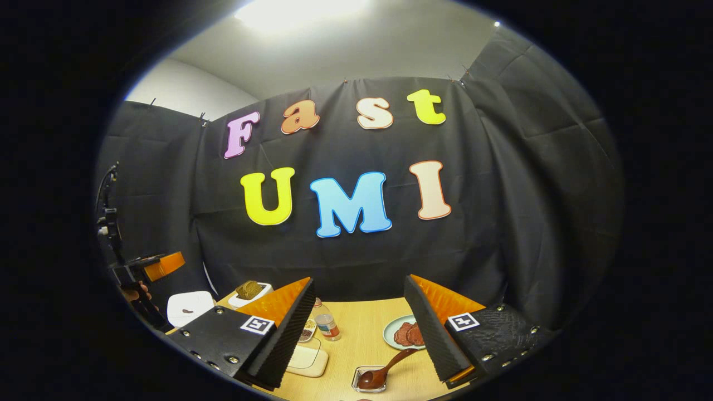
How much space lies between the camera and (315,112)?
0.874 m

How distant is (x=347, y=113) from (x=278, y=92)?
6.599ft

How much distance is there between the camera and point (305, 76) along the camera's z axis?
1.716m

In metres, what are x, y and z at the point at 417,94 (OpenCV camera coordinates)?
(0.352, -0.738, 0.851)

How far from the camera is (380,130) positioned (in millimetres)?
843

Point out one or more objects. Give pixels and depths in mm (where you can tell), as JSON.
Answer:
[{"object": "white rice cooker", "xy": [190, 308]}, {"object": "wooden table", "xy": [362, 334], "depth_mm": 458}, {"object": "shallow white rice box", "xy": [305, 359]}, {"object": "wooden spoon", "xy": [384, 371]}, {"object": "small bottle", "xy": [326, 325], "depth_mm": 415}, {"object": "small clear holder", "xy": [359, 385]}]

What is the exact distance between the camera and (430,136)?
0.817 metres

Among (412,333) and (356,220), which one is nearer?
(412,333)

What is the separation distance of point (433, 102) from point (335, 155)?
2.277ft

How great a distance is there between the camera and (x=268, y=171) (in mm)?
857

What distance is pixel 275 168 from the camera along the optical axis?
33.74 inches

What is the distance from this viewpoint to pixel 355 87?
2.922ft

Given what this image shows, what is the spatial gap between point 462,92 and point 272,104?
1.251m

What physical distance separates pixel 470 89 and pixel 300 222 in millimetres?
1390

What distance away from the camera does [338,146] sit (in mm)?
848

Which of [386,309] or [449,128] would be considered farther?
[449,128]

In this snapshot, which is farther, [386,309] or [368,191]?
[368,191]

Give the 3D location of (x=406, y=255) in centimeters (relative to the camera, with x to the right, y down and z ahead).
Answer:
(21.8, 27.2, 77.0)
